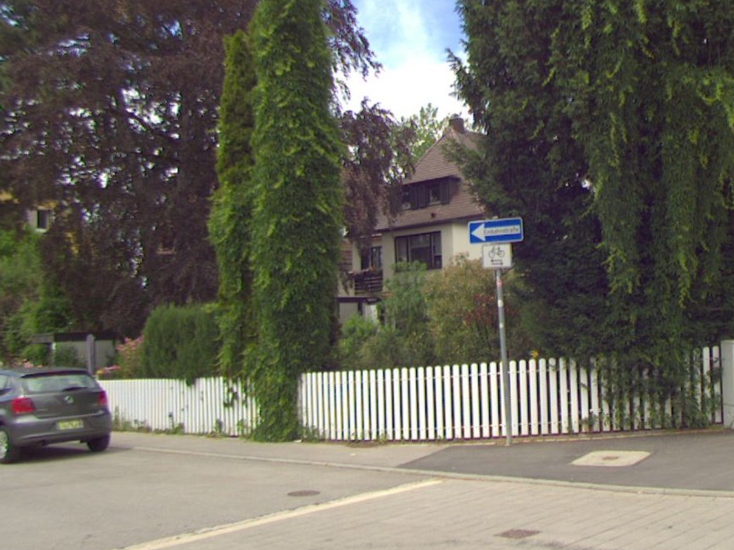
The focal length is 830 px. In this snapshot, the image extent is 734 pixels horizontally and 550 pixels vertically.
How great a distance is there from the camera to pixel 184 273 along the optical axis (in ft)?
93.1

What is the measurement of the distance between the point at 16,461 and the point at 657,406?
996cm

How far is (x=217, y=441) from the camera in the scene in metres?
14.4

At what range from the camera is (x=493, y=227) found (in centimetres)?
1098

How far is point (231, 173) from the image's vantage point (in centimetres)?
1455

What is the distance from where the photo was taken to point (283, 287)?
44.3 feet

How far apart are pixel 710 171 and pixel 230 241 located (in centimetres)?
803

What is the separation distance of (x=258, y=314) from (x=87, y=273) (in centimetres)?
2133

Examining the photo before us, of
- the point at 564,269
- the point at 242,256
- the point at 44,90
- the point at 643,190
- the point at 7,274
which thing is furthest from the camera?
the point at 7,274

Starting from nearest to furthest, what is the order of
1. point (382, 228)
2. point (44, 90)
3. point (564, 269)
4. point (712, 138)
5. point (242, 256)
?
point (712, 138) → point (564, 269) → point (242, 256) → point (44, 90) → point (382, 228)

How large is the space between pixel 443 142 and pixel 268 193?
324 cm

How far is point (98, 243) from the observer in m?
29.5

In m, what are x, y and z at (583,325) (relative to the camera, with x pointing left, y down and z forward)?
(-2.95, 0.66, 11.05)

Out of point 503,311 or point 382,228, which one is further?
point 382,228

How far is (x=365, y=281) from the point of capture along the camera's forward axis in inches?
1595

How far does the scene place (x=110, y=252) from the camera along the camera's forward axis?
3007 cm

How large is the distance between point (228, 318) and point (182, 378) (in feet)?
7.48

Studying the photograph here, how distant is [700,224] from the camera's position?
409 inches

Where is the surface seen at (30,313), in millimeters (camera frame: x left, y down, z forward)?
(15133, 1690, 40693)

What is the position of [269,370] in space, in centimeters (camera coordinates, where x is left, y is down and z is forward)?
(156, 152, 1404)

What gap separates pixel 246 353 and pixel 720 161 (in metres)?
8.32

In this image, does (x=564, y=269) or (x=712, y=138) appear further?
(x=564, y=269)

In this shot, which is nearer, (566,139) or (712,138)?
(712,138)
